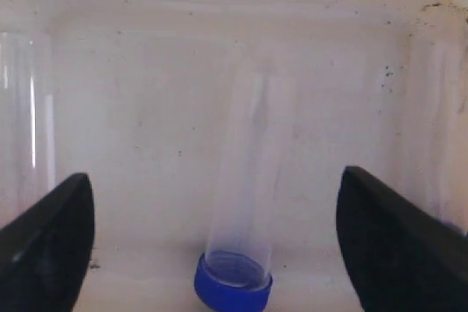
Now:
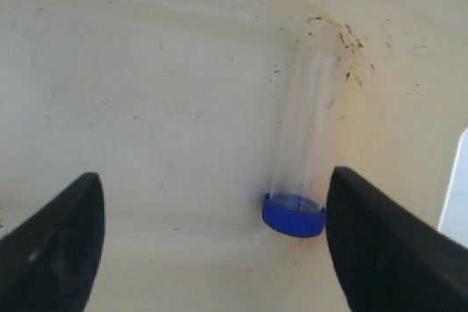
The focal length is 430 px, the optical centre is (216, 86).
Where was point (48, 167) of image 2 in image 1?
[140, 201]
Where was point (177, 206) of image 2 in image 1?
[283, 239]
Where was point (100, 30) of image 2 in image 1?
[181, 47]
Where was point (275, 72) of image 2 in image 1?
[386, 75]
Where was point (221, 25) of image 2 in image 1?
[316, 27]
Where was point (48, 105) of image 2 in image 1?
[135, 133]
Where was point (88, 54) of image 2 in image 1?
[172, 75]
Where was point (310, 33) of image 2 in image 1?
[426, 24]
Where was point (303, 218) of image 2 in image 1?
hidden
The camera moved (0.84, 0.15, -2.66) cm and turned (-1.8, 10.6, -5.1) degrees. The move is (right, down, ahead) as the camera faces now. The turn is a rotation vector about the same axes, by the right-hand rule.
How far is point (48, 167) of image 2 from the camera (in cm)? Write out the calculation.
Same point in image 1: (140, 201)
Lens distortion: small
Without the rotation = (140, 201) rotated by (1.8, -10.6, 5.1) degrees = (45, 181)
Disparity in y = 181 - 167 = 14 px
Pixels from centre = 181 - 86 = 95 px
Depth = (focal length * move down - pixels from centre * move ahead) / disparity = (430 * 0.15 - 95 * (-2.66)) / 14 = (64.5 - (-252.7)) / 14 = 317.2 / 14 = 22.7 cm
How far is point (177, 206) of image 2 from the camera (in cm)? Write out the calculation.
Same point in image 1: (283, 239)
Lens distortion: small
Without the rotation = (283, 239) rotated by (1.8, -10.6, 5.1) degrees = (190, 224)
Disparity in y = 224 - 206 = 18 px
Pixels from centre = 224 - 86 = 138 px
Depth = (focal length * move down - pixels from centre * move ahead) / disparity = (430 * 0.15 - 138 * (-2.66)) / 18 = (64.5 - (-367.08)) / 18 = 431.58 / 18 = 24.0 cm
